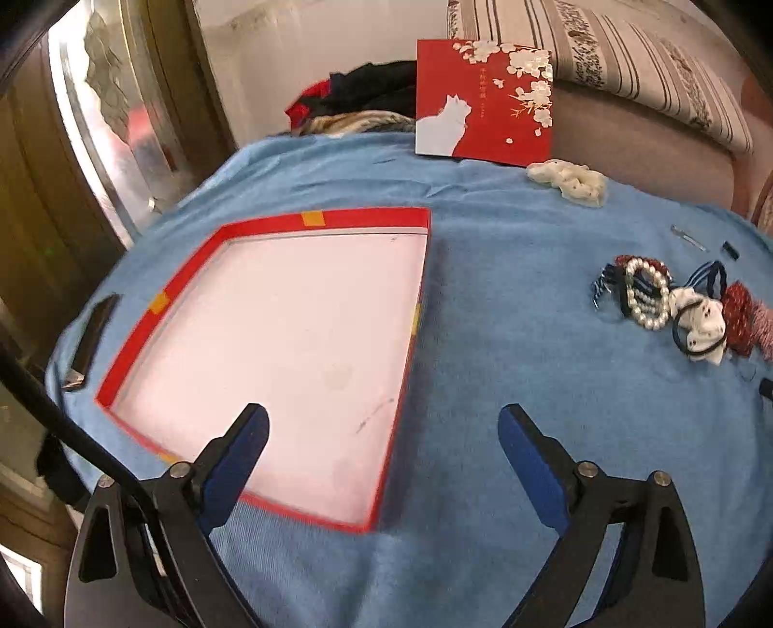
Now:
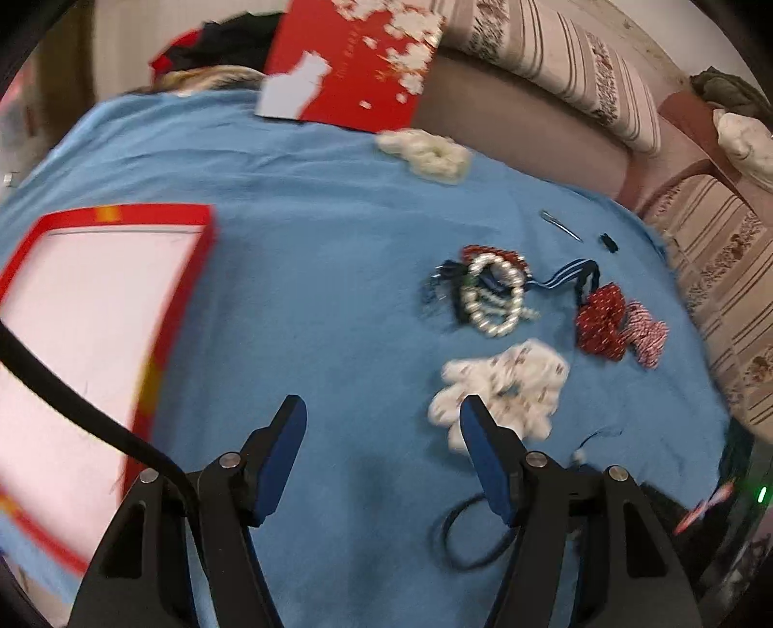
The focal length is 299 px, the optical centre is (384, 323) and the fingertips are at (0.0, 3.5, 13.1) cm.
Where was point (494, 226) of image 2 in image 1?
[636, 240]
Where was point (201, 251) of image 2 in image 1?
[427, 251]
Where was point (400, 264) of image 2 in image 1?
[569, 270]
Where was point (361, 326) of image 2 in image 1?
[551, 316]
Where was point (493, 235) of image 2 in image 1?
[636, 247]
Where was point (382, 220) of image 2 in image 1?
[548, 235]
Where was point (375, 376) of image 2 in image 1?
[568, 354]
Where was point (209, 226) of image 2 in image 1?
[429, 230]
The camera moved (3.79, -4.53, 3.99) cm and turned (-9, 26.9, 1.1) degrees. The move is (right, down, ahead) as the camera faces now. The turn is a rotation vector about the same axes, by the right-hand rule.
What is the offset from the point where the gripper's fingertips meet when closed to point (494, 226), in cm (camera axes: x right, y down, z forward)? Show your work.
Match in image 1: (636, 240)
Lens distortion: too large to triangulate
Depth by eye ≈ 30.8 cm
Right of the camera ≈ 12.4 cm
Down from the camera ≈ -11.0 cm
Offset = (right, down, depth) − fingertips = (12.4, -11.0, 30.8) − (0.0, 3.5, 13.1) = (12.4, -14.5, 17.7) cm
Between the fingers? no
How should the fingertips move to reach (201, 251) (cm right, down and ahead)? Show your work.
Match in image 1: (427, 251)
Lens distortion: too large to triangulate
Depth by eye ≈ 18.0 cm
Right of the camera ≈ -13.1 cm
Down from the camera ≈ -5.2 cm
Offset = (right, down, depth) − fingertips = (-13.1, -5.2, 18.0) − (0.0, 3.5, 13.1) = (-13.1, -8.7, 4.9) cm
Between the fingers? no
